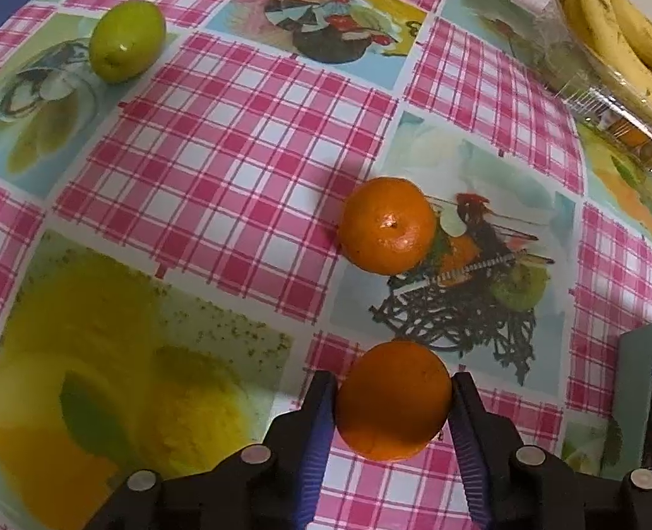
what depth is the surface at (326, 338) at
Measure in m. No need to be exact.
0.14 m
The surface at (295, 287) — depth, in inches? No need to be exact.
6 in
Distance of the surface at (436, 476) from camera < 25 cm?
yep
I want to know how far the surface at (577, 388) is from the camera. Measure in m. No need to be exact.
0.16 m
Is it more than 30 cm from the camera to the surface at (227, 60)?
nope
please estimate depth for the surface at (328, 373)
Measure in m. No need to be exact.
0.11 m
